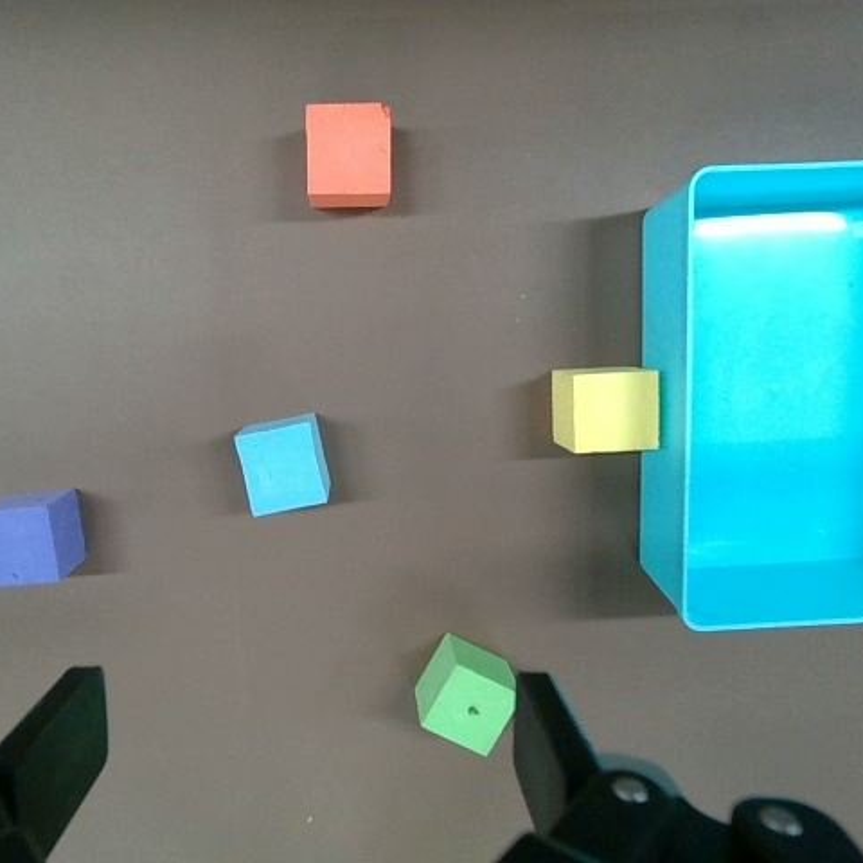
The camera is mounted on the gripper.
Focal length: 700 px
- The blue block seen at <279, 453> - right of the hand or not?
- nope
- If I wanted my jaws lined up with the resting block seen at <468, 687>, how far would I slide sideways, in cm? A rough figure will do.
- Approximately 10 centimetres to the right.
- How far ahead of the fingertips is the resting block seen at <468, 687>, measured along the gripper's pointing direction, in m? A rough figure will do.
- I'd say 0.36 metres.
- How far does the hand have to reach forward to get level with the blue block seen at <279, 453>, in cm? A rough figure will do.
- 36 centimetres along the approach axis.
